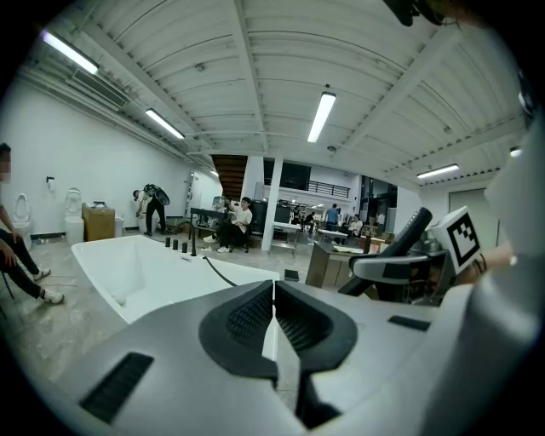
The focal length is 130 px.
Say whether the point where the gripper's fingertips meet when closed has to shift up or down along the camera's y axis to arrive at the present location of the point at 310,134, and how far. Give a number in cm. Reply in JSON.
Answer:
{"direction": "up", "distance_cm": 165.0}

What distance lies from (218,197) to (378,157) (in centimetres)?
536.2

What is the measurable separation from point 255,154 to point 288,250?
307.8 centimetres

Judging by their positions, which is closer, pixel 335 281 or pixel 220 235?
pixel 335 281

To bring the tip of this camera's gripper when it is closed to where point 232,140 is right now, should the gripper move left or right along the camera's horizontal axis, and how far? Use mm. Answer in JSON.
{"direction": "left", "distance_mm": 1203}

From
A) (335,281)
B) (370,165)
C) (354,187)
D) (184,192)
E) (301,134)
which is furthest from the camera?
(354,187)

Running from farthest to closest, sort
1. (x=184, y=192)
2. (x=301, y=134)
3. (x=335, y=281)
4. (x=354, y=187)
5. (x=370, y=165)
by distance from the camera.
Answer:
(x=354, y=187) > (x=184, y=192) > (x=370, y=165) > (x=301, y=134) > (x=335, y=281)

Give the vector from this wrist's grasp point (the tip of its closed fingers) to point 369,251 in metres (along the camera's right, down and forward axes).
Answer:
(0.944, 0.281, 0.966)

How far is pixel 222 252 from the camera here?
2.76 m

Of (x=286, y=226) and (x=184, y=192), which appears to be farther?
(x=184, y=192)

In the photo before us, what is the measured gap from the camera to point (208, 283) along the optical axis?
908mm

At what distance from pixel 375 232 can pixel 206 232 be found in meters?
7.08

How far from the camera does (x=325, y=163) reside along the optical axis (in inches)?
136.12

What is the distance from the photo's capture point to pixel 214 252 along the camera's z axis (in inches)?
105.67

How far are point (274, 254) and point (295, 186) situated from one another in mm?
3659

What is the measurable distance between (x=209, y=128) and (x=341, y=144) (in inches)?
128.92

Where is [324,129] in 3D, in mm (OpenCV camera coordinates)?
(1103, -1907, 2333)

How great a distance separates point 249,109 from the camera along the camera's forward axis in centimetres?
206.4

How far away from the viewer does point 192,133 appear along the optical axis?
2.62 metres

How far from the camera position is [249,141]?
3.35m

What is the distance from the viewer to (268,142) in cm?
331.5

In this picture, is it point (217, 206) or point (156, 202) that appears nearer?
point (156, 202)

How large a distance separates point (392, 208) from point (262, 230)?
20.134 feet

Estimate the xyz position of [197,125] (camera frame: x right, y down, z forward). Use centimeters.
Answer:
(-189.9, -233.2, 256.6)

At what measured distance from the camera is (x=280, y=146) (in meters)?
3.45

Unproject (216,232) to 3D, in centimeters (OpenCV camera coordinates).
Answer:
(-124.4, 31.8, 273.4)

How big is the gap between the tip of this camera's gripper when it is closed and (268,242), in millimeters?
3447
